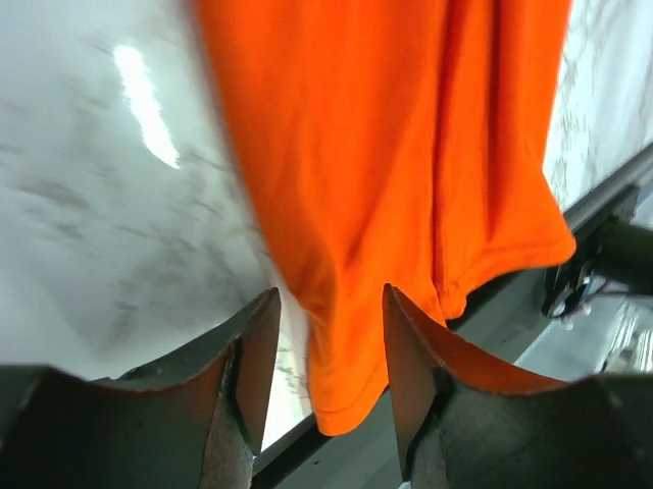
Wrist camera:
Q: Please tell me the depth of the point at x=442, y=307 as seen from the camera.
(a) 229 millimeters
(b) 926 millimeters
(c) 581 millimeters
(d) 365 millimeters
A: (a) 229 millimeters
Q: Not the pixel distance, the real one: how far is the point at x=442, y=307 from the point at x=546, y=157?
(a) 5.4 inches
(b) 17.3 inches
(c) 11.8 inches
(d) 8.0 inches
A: (a) 5.4 inches
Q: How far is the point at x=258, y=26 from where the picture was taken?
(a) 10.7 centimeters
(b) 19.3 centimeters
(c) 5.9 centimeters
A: (a) 10.7 centimeters
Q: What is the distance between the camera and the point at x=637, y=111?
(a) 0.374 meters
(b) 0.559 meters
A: (a) 0.374 meters
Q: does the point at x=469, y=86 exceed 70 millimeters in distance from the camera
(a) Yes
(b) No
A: (a) Yes
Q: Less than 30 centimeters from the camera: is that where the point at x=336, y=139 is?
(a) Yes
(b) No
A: (a) Yes
